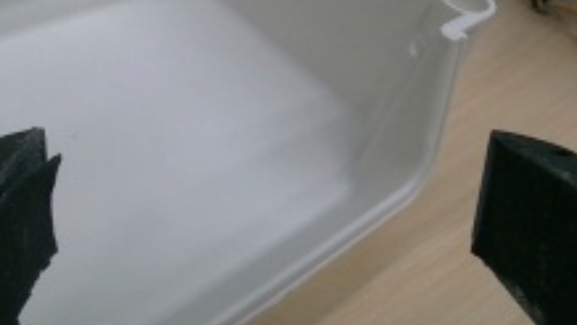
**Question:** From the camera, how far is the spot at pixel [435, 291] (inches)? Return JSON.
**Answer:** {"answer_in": 8.7}

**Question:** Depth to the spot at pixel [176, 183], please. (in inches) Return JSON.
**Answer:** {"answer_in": 8.9}

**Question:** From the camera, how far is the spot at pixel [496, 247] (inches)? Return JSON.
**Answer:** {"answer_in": 3.8}

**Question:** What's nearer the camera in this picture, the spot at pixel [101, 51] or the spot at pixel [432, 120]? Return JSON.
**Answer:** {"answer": "spot at pixel [432, 120]"}

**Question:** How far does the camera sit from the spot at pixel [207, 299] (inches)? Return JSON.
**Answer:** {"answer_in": 7.6}

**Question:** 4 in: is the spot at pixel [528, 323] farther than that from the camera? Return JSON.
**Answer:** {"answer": true}

